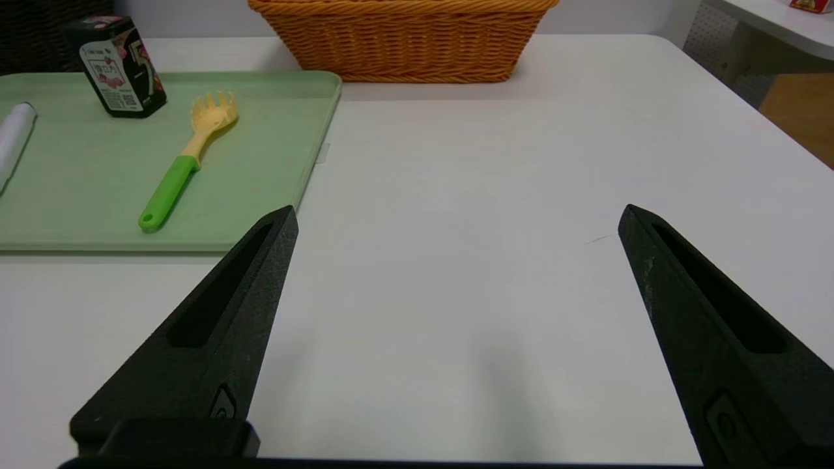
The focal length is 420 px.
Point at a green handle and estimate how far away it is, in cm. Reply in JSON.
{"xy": [169, 187], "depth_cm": 29.5}
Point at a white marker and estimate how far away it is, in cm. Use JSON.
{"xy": [15, 129], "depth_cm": 35.7}
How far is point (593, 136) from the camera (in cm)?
35.7
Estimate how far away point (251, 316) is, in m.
0.087
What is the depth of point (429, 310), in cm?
22.9
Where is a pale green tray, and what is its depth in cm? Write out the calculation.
Location: (96, 157)
Edge pixels: (19, 161), (315, 161)
Size in the image = 315 - 19 = 296 px
Physical size ≈ 24.8 cm
Distance = focal length × physical size / size in the image = 420 × 24.8 / 296 = 35.2 cm
